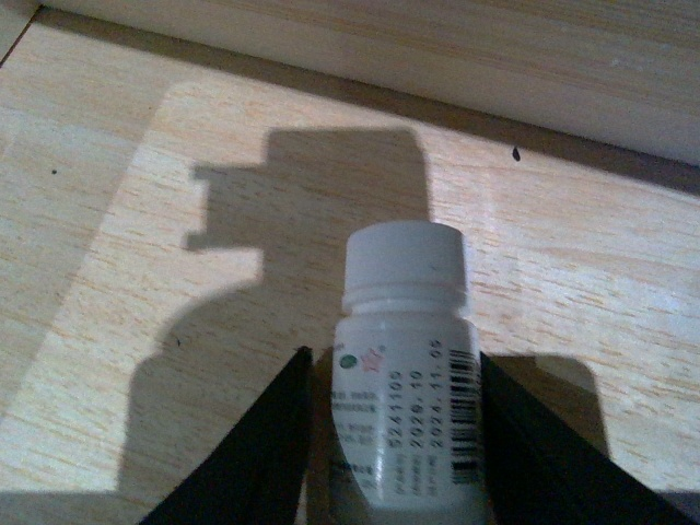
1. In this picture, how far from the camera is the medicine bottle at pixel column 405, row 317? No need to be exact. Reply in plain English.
The distance between the lens and the medicine bottle at pixel column 405, row 317 is 8 cm.
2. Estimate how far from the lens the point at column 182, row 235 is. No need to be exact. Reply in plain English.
The estimated depth of the point at column 182, row 235 from the camera is 11 cm.
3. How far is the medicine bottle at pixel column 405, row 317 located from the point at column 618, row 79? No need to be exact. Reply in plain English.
In the real scene, the medicine bottle at pixel column 405, row 317 and the point at column 618, row 79 are separated by 7 cm, point to point.
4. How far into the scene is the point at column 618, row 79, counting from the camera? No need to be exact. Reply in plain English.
In this image, the depth of the point at column 618, row 79 is roughly 9 cm.
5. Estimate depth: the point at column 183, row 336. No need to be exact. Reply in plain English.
The depth of the point at column 183, row 336 is 11 cm.
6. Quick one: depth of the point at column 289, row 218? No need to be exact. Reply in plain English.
The depth at the point at column 289, row 218 is 12 cm.
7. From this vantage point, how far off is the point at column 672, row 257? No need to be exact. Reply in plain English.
The picture puts the point at column 672, row 257 at a depth of 11 cm.
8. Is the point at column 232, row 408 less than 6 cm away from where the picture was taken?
No
